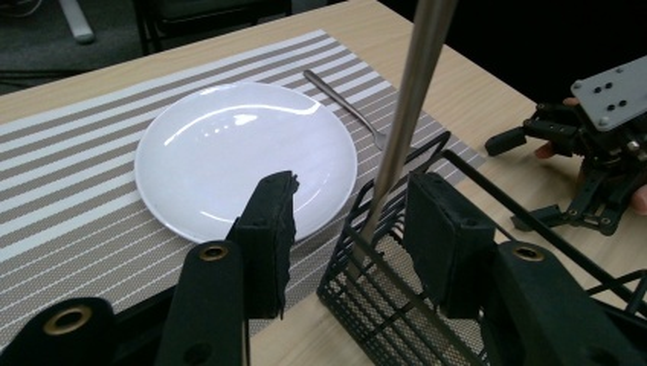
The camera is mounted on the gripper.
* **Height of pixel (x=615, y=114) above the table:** 12 centimetres
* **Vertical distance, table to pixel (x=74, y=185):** 0 centimetres
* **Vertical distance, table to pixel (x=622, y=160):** 8 centimetres
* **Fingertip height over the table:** 16 centimetres
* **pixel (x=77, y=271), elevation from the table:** 0 centimetres
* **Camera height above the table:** 26 centimetres
